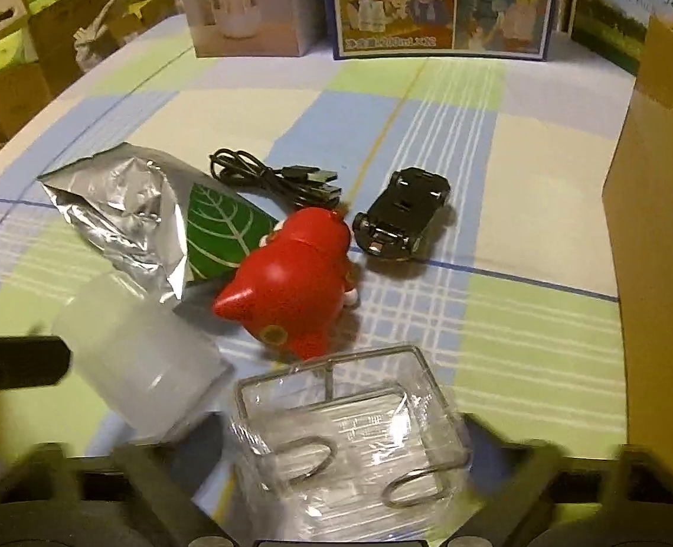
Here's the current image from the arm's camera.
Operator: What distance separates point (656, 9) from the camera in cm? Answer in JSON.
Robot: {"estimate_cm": 31.0}
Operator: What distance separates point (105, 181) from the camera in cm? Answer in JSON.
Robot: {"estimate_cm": 23.6}
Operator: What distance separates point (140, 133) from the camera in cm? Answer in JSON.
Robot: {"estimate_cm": 34.3}
